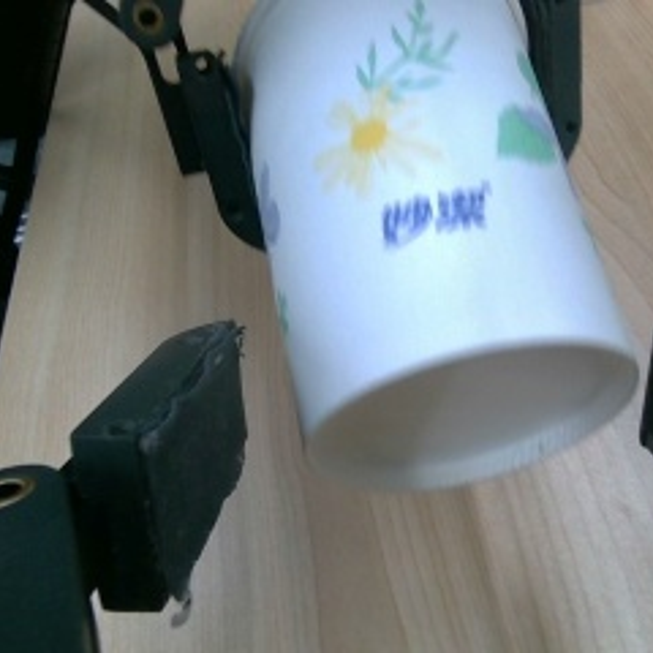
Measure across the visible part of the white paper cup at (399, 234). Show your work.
Real size ≈ 5.1 cm
Edges: (271, 259), (576, 200)
Size in pixels = √((576 - 271)² + (259 - 200)²) = 311 px
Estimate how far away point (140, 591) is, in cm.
6.9
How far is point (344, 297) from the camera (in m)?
0.087
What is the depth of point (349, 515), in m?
0.179
